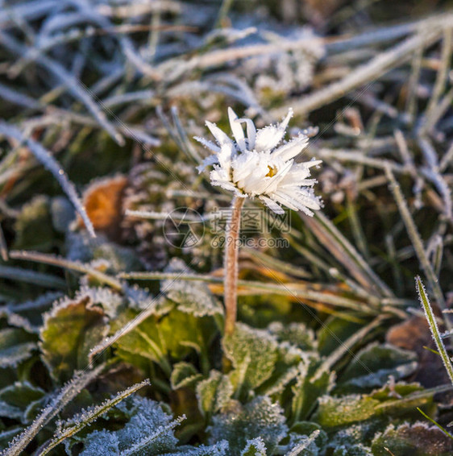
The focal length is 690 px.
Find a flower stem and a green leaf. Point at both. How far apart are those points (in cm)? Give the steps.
Flower stem: pixel (231, 264), depth ≈ 10.5 cm
Green leaf: pixel (165, 337), depth ≈ 11.8 cm
Gap across the image ≈ 1.7 cm
Depth gap = 11.8 - 10.5 = 1.3 cm
Distance = √(gap across the image² + depth gap²) = √(1.7² + 1.3²) = 2.1 cm
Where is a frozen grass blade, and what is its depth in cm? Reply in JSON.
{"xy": [259, 289], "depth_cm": 12.1}
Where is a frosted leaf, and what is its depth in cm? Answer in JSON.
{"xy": [70, 335], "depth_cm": 11.5}
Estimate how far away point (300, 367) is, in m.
0.112
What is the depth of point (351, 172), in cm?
13.9
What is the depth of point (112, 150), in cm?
14.7
